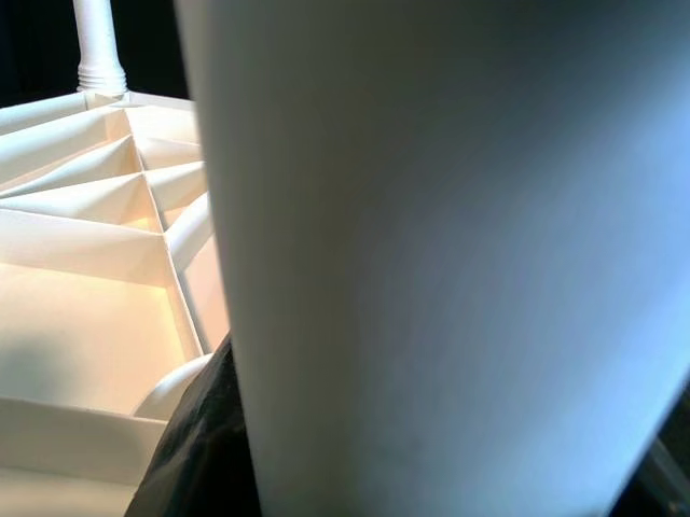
Q: Say the depth of the spot at 415,376. In cm, please.
A: 6
Q: How far apart are the spot at 543,102 and the spot at 539,392 in real space, point to point, in cm?
A: 4
Q: The spot at 415,376 is how far from the spot at 287,364, in cm?
A: 2
